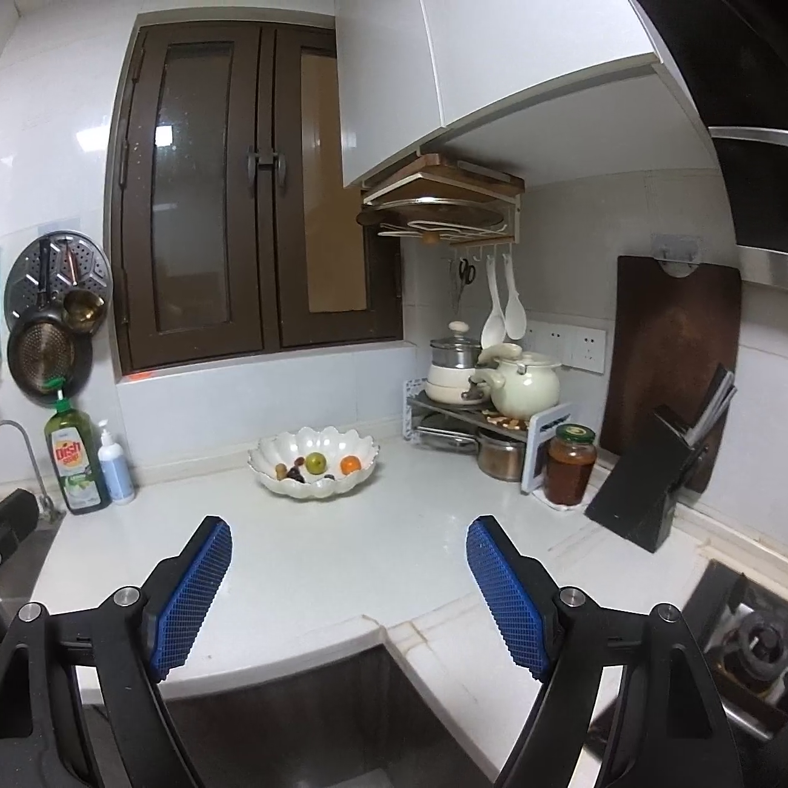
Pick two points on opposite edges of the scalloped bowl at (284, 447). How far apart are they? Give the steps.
Actual size: about 27.0 cm
Opposite edges: (249, 464), (374, 461)
Apparent size = sqrt((374 - 249)^2 + (464 - 461)^2) = 125 px
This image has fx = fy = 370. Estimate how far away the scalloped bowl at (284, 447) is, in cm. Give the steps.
Depth = focal length * actual size / apparent size = 370 * 27.0 / 125 = 79.9 cm
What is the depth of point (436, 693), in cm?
31.0
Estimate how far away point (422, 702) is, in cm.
33.3
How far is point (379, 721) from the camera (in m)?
0.515
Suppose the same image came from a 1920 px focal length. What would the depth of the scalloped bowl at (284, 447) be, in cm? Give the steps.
Depth = focal length * actual size / apparent size = 1920 * 27.0 / 125 = 414.7 cm
